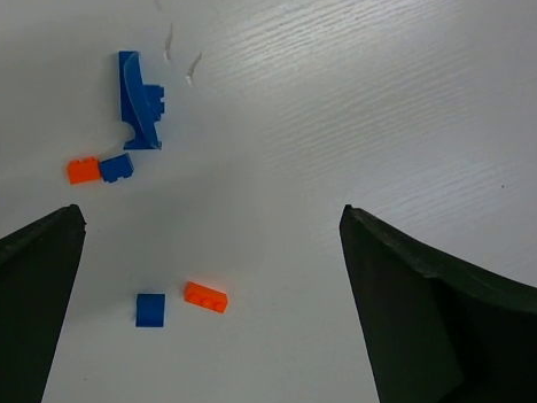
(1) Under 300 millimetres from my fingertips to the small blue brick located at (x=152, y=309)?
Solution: yep
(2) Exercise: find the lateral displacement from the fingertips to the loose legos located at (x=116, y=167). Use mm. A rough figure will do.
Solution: left: 52 millimetres
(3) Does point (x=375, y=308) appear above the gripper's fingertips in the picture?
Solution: nope
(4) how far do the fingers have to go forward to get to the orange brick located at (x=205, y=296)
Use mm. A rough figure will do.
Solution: ~23 millimetres
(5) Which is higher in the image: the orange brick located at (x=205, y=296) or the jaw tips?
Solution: the jaw tips
